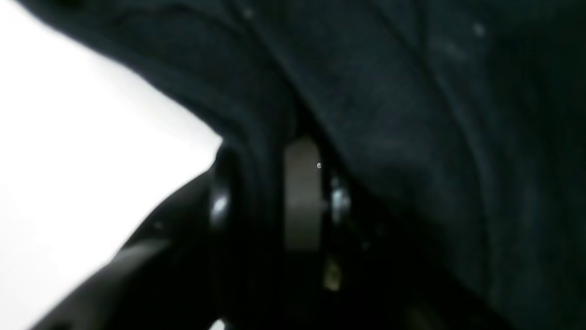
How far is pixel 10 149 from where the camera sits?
0.141 meters

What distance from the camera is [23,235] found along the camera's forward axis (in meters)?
0.148

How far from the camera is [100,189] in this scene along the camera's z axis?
0.138 m

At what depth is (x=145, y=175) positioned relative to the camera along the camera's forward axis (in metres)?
0.136

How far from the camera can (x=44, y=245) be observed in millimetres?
147

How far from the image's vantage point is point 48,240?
0.479ft
